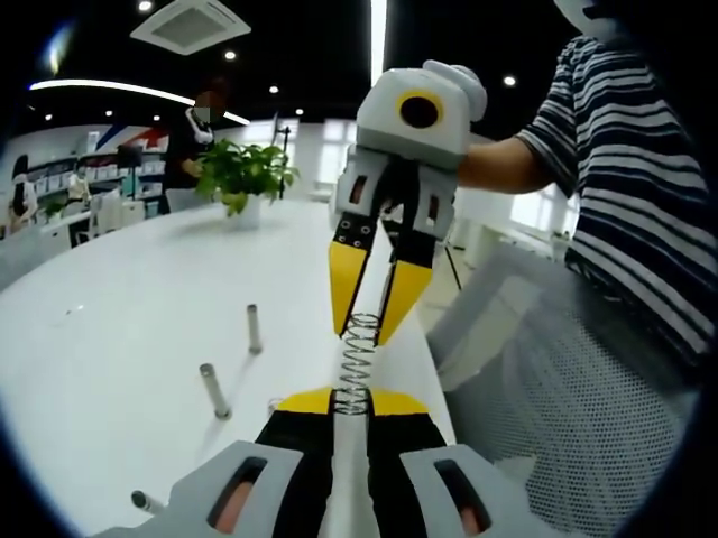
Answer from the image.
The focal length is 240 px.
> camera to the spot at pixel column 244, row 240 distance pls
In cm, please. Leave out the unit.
64.2
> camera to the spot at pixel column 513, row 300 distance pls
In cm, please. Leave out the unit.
23.6
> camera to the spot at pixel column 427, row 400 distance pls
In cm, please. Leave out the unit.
20.6
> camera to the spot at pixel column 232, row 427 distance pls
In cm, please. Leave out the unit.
14.7
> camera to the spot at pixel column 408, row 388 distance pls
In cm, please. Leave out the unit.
22.2
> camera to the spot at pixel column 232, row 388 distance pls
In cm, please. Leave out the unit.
18.6
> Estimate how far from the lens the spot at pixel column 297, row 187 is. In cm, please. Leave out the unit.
415.8
